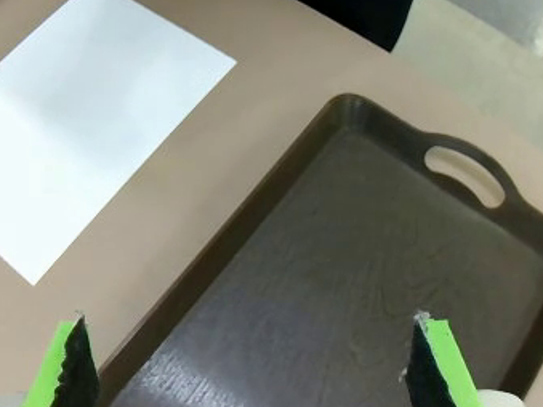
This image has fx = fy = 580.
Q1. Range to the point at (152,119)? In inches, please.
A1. Roughly 19.3 in.

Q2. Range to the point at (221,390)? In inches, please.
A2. Roughly 16.5 in.

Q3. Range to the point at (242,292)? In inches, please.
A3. Roughly 17.6 in.

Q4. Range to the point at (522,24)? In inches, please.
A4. Roughly 64.6 in.

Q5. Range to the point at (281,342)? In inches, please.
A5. Roughly 17.1 in.

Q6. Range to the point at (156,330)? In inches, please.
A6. Roughly 16.8 in.

